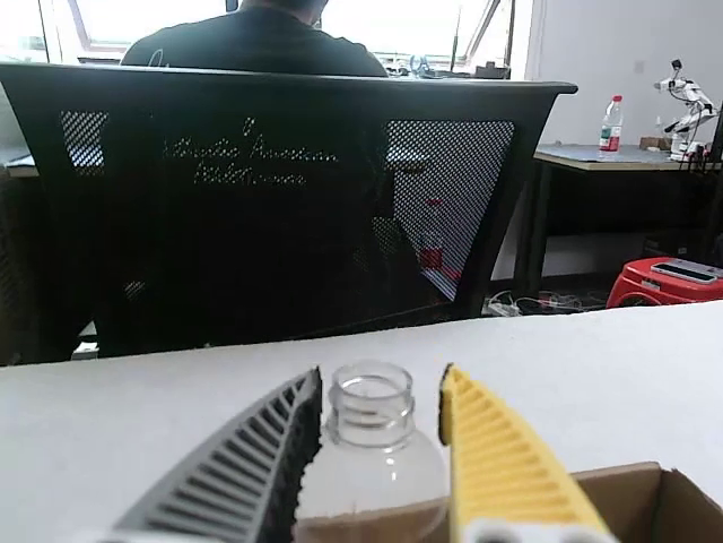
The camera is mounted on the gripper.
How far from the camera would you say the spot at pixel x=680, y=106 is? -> 218.8 cm.
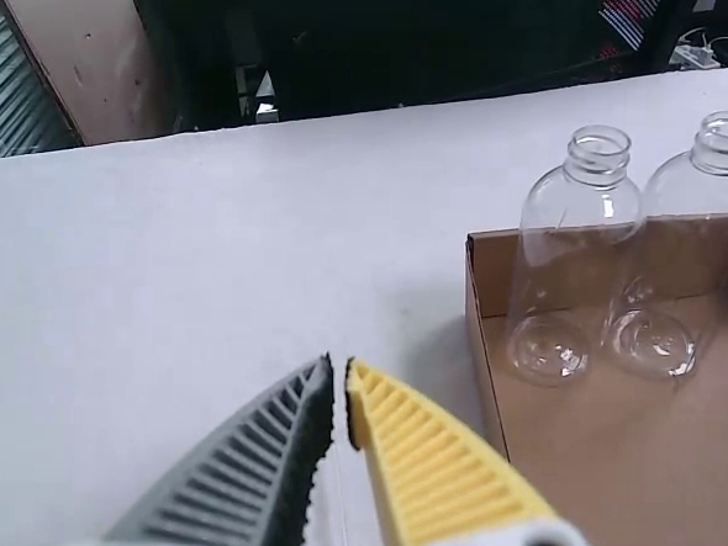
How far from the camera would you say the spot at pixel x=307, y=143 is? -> 41.8 cm.
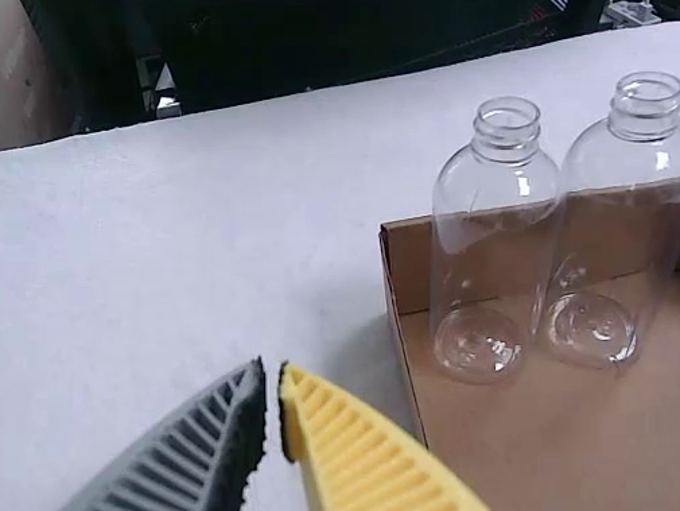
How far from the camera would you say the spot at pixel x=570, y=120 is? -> 38.4 cm.
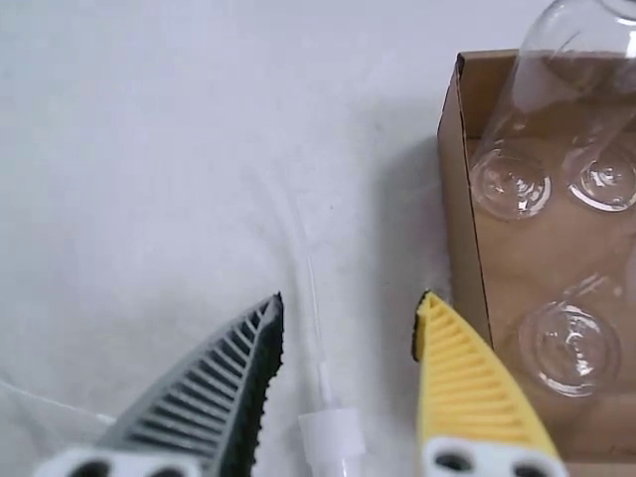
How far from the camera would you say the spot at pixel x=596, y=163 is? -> 21.9 cm.
